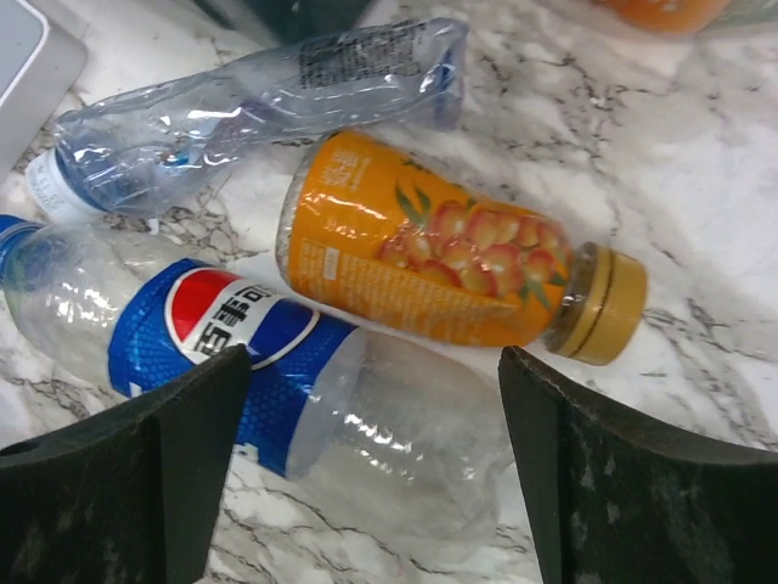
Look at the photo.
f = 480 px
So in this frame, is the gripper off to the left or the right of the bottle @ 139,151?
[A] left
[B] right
[B]
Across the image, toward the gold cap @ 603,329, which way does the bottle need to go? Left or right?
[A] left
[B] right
[B]
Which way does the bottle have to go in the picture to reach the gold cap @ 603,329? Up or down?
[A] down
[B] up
[A]
